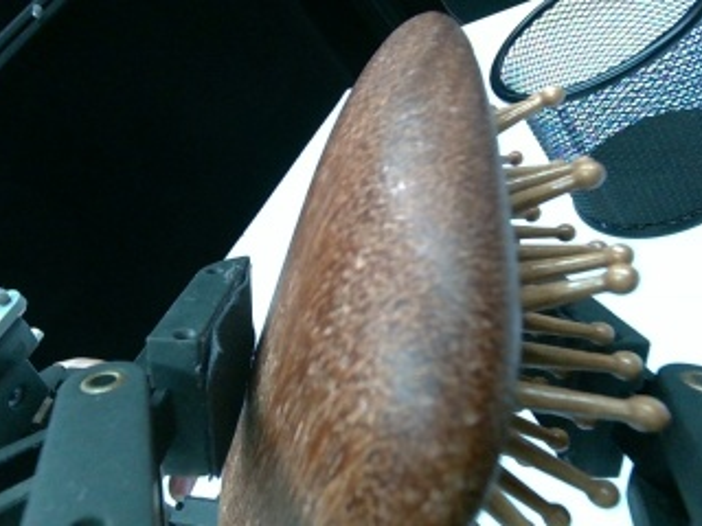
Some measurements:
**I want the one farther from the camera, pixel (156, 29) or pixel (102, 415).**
pixel (156, 29)

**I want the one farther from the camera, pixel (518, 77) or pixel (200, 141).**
pixel (200, 141)

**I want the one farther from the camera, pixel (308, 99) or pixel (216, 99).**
pixel (308, 99)

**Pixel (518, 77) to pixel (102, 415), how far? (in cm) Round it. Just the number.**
24

